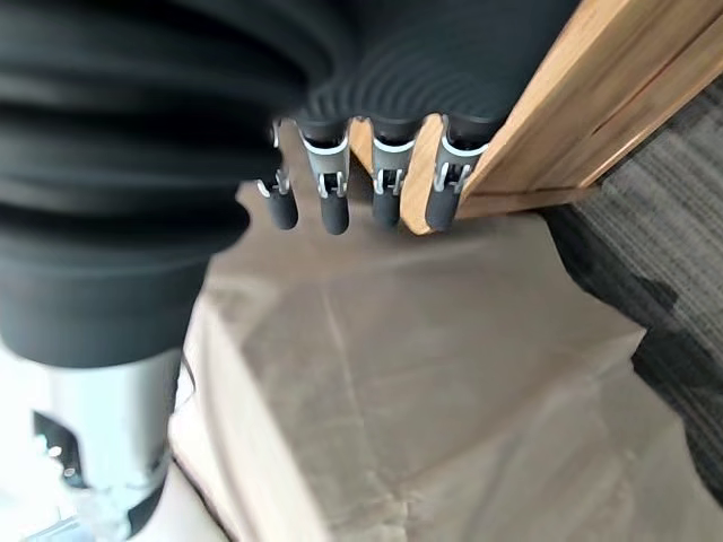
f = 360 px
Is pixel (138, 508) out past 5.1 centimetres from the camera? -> yes
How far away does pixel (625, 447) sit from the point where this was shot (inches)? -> 15.1 inches from the camera.
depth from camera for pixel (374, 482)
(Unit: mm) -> Roughly 278 millimetres.
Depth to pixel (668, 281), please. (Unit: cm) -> It's roughly 58.3 centimetres from the lens.
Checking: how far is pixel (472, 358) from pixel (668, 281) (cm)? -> Somewhere around 45.6 centimetres.
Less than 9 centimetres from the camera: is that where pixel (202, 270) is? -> yes
